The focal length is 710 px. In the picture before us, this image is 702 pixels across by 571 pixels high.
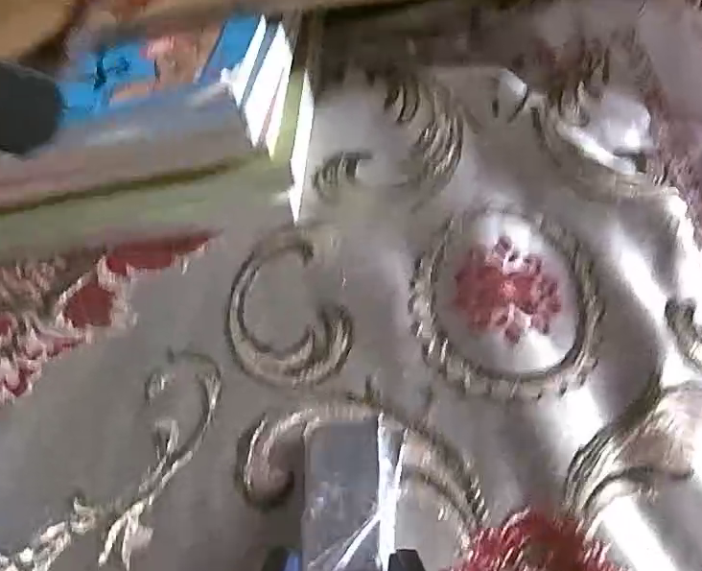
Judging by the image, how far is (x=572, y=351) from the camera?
0.211 m

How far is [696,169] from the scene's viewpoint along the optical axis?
25.5 centimetres

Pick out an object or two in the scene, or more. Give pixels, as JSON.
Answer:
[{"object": "clear silvery packet", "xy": [343, 546]}]

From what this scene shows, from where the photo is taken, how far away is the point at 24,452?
223mm

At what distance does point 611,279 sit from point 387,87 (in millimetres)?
148

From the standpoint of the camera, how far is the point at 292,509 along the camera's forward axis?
0.630ft

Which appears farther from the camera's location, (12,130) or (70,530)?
(70,530)

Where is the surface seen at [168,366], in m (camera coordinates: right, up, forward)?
(-0.063, -0.027, 0.237)

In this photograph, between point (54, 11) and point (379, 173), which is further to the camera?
point (54, 11)

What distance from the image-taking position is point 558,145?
0.265m

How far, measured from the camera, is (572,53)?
0.308 metres

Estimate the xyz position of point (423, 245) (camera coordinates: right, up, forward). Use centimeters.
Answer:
(2.6, 1.5, 25.3)

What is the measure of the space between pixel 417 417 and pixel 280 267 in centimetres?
8.4

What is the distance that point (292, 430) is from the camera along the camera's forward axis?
21.0cm

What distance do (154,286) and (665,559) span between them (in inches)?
7.88

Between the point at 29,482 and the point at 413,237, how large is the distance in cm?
15.9

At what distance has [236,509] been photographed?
0.195 m
